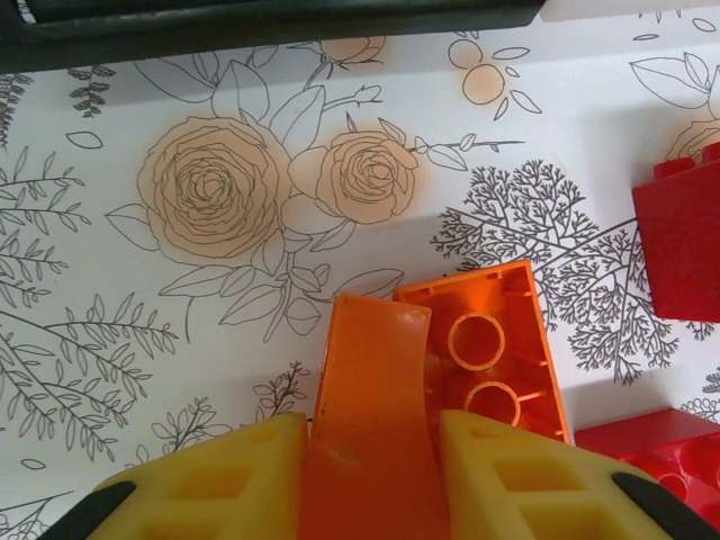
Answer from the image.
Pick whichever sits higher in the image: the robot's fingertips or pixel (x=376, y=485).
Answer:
the robot's fingertips
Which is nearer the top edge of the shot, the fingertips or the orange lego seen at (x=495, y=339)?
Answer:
the orange lego seen at (x=495, y=339)
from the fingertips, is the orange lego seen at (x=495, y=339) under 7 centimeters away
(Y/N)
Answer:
Y
